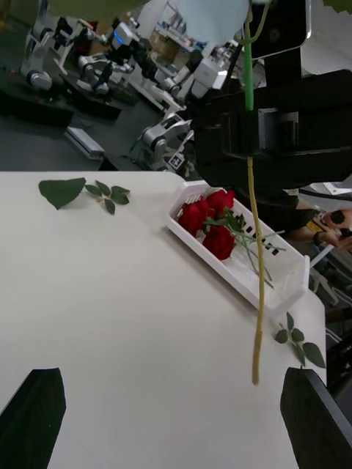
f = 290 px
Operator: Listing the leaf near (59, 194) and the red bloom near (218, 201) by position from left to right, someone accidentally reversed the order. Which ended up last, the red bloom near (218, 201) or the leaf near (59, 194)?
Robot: the leaf
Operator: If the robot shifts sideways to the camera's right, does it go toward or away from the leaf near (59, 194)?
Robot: away from
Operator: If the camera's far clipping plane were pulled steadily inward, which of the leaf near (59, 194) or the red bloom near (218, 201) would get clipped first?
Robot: the red bloom
